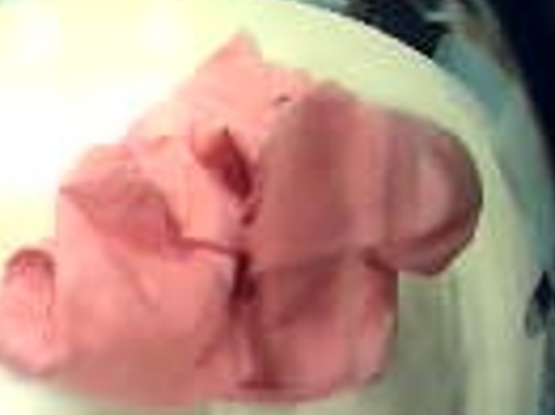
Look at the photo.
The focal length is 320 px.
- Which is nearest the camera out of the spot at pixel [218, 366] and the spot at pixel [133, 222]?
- The spot at pixel [133, 222]
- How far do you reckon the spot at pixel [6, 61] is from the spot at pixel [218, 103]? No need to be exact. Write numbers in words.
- Two hundred twenty-five millimetres
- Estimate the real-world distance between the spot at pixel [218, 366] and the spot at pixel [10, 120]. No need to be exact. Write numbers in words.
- Two hundred sixty-seven millimetres
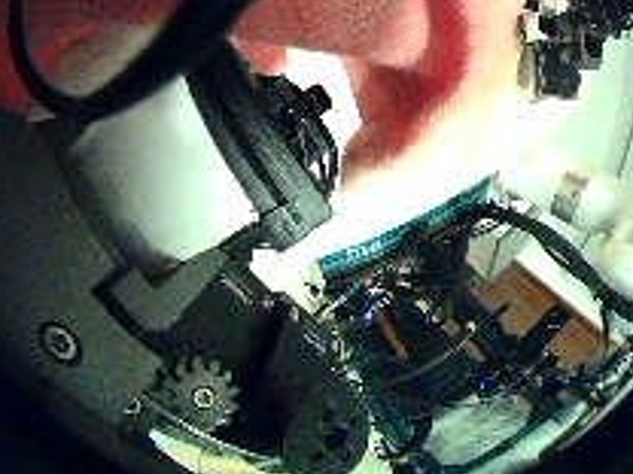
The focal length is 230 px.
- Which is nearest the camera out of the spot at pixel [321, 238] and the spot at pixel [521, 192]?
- The spot at pixel [321, 238]
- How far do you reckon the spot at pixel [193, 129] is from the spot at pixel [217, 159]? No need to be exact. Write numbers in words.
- Twenty-nine millimetres
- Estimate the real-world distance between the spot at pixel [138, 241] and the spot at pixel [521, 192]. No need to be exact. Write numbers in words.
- Five hundred twenty-five millimetres
